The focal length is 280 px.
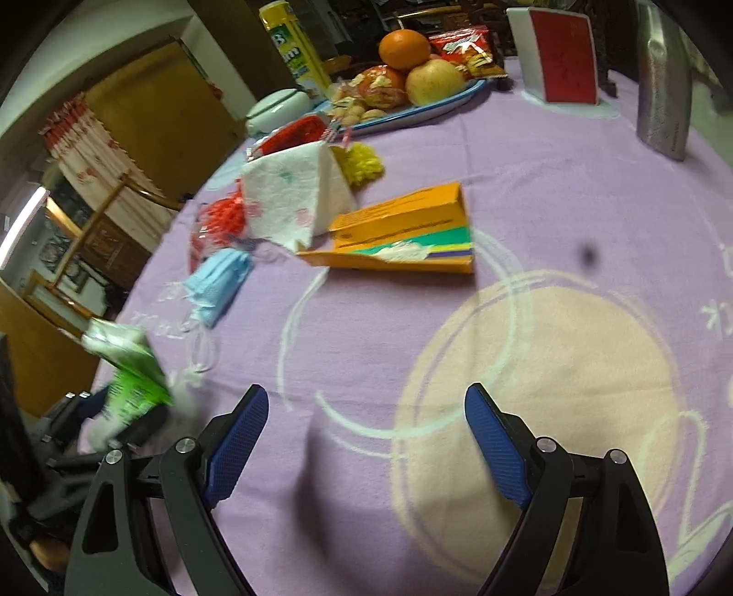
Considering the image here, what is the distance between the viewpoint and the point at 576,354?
4.26 inches

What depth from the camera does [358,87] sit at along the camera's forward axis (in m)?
0.30

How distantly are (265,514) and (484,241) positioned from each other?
21.0cm

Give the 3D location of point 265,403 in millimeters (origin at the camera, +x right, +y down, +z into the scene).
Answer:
(-45, 39, 112)

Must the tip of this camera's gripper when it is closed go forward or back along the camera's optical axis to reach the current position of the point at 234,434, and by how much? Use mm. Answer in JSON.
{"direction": "back", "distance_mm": 48}

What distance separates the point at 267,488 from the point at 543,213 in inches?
9.59

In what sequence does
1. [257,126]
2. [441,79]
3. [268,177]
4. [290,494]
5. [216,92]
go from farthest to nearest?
[216,92]
[257,126]
[441,79]
[268,177]
[290,494]

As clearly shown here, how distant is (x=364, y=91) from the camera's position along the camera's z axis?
0.997ft

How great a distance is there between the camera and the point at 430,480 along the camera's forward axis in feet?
0.35

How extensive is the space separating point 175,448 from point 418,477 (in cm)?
9.9

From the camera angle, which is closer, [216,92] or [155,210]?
[155,210]

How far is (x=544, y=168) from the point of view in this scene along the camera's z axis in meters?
0.18

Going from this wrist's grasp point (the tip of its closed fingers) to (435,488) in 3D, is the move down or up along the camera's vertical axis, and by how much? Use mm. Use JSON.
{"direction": "down", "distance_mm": 41}

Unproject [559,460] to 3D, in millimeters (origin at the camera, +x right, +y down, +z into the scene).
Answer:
(56, 43, 60)

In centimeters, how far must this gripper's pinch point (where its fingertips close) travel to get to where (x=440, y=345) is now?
4.2

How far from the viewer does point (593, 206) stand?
143mm

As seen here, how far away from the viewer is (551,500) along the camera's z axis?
1.83 inches

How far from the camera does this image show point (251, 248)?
244 millimetres

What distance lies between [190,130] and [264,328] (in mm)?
2316

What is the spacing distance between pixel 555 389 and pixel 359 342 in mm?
107

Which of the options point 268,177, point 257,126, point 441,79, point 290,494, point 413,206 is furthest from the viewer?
point 257,126

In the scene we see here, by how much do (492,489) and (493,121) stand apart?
0.34 meters

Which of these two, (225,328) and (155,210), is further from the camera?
(155,210)

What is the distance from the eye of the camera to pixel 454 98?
0.849 feet

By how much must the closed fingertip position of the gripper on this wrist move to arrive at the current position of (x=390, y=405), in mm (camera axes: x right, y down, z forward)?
(10, 9, 5)

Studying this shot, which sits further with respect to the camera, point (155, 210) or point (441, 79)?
point (155, 210)

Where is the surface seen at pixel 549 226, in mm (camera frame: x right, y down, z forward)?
(118, -56, 149)
